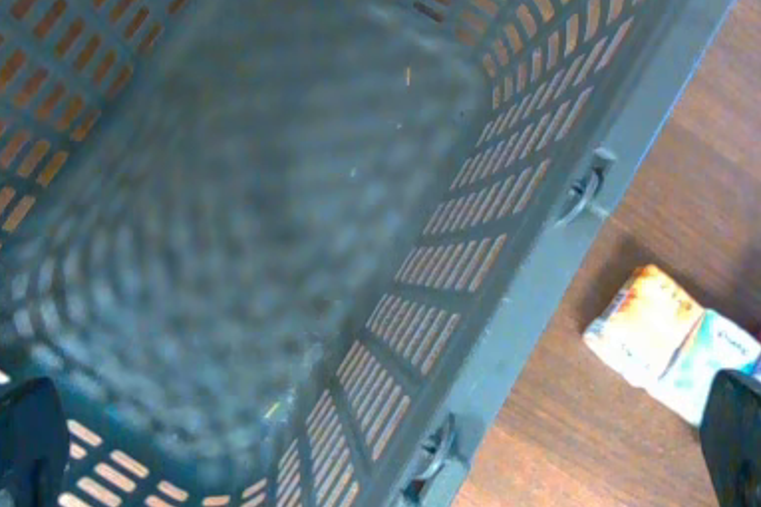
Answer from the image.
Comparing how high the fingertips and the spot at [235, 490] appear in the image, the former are higher.
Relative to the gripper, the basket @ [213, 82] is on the left.
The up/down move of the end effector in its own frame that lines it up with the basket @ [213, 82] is 2.8 inches down.
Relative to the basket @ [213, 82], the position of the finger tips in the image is lower.
